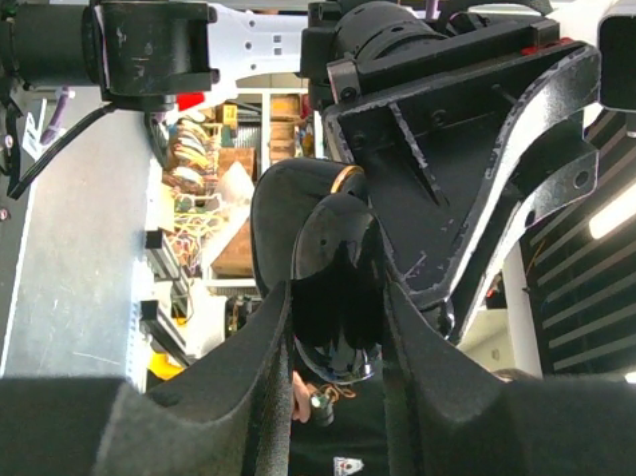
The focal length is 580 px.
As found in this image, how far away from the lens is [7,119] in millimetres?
435

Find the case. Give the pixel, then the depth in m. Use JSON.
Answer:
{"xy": [327, 262], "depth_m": 0.131}

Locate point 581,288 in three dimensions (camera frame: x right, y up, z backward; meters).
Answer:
(1.727, -0.328, -3.681)

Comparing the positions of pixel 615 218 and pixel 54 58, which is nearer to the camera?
pixel 54 58

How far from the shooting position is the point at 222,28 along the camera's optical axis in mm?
451

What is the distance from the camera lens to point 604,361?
350.9 cm

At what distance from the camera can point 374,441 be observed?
1213 millimetres

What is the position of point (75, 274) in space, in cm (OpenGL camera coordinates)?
(-24.4, -3.7, -59.6)

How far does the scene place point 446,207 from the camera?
0.174m

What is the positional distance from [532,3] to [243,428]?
286 mm

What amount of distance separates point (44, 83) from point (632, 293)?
346.0 cm

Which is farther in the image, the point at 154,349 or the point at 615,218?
the point at 615,218

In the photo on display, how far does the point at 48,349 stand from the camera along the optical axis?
0.531 meters

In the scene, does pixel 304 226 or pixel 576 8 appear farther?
pixel 576 8

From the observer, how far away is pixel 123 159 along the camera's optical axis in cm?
77.4

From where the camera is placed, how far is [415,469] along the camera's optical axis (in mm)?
80

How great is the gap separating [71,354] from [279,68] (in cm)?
34.5

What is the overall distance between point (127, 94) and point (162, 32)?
0.052 meters
